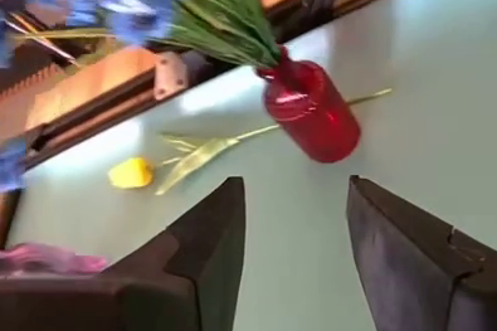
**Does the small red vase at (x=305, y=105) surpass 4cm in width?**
yes

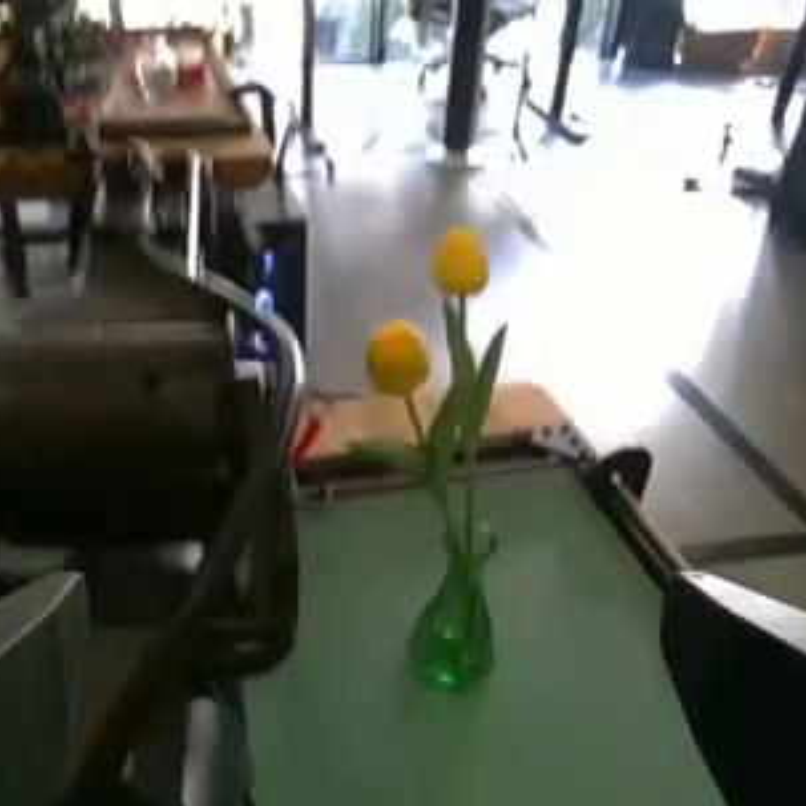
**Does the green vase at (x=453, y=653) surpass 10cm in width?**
no

